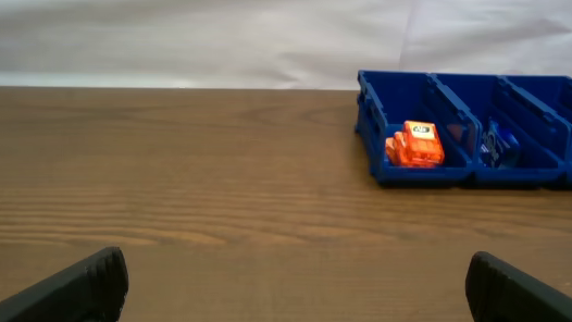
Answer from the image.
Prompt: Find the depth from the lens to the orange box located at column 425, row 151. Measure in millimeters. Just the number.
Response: 385

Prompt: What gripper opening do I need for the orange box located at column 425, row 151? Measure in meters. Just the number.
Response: 0.036

